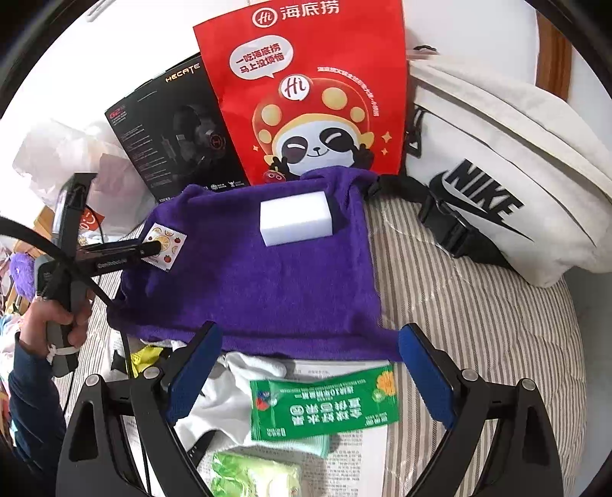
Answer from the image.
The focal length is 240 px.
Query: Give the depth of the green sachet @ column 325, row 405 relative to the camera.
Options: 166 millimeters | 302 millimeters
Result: 166 millimeters
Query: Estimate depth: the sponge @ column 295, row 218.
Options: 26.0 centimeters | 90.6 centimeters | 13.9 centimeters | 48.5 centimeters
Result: 26.0 centimeters
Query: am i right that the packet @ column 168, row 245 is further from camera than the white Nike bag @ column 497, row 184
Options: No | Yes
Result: Yes
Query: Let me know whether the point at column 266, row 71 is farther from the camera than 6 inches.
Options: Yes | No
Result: Yes
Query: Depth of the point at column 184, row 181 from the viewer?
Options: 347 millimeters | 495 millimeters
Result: 347 millimeters
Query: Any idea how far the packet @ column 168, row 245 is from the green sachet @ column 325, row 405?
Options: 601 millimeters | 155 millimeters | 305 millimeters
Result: 305 millimeters
